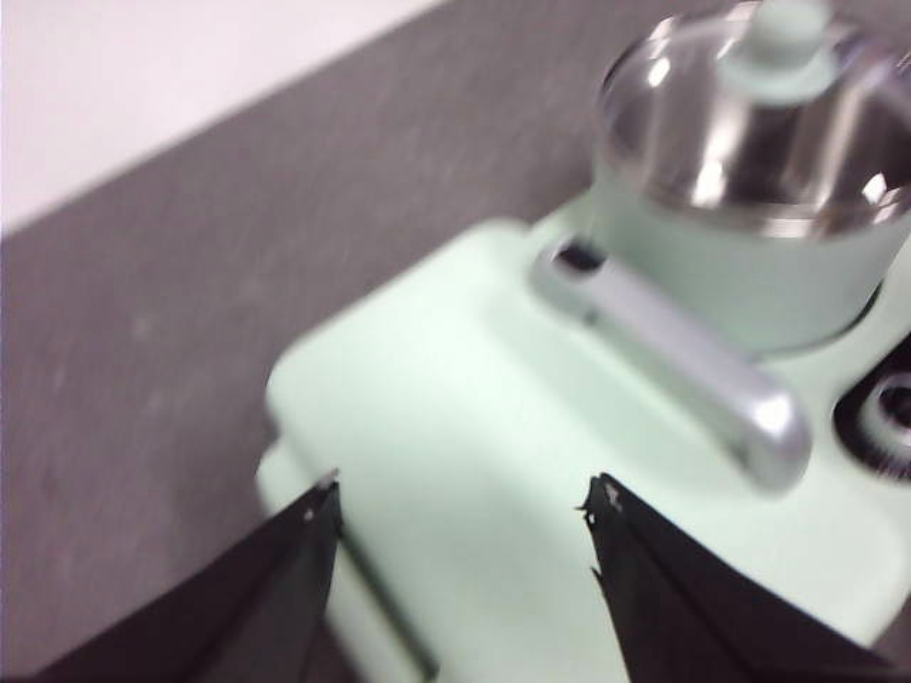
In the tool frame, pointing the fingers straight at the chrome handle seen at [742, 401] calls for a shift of 10.2 cm to the right and 3.2 cm down.
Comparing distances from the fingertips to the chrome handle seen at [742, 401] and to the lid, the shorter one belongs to the chrome handle.
